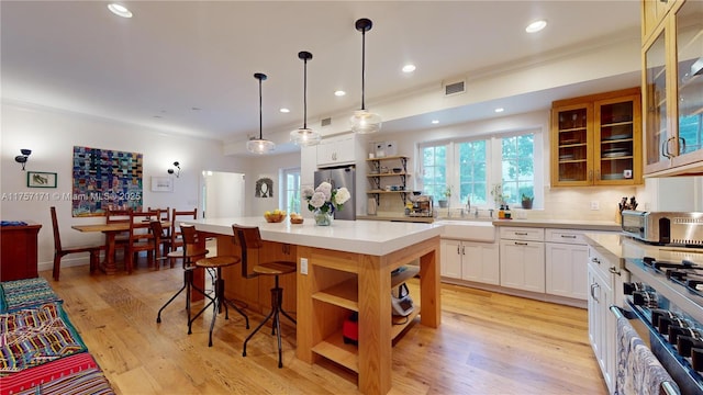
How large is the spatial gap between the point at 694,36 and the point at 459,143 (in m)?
3.08

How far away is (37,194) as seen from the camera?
15.0 feet

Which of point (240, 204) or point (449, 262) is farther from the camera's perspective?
point (240, 204)

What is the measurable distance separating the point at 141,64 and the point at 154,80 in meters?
0.44

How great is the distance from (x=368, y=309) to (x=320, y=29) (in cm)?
232

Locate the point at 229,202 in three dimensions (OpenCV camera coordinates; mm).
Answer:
(-3552, 143, 8102)

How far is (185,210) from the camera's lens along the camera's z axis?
632cm

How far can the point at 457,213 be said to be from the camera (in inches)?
168

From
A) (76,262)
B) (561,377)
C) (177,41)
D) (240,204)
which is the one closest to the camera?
(561,377)

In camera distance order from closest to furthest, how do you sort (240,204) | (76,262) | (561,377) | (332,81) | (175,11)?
(561,377) < (175,11) < (332,81) < (76,262) < (240,204)

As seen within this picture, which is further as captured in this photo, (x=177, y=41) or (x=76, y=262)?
(x=76, y=262)

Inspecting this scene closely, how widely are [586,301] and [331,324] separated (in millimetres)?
2727

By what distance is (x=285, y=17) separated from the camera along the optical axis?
7.53ft

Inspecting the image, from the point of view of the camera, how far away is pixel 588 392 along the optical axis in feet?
5.60

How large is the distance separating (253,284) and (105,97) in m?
3.66

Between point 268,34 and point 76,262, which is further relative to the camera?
point 76,262

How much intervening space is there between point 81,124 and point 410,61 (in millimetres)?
5769

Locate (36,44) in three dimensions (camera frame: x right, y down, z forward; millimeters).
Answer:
(-3043, -1482, 2701)

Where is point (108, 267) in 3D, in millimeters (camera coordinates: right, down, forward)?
(-3777, 1083, 4336)

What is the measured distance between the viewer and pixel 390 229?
2291 millimetres

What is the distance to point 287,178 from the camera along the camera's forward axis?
23.5 ft

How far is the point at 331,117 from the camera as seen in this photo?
4.82m

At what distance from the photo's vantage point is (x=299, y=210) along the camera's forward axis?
22.6 feet
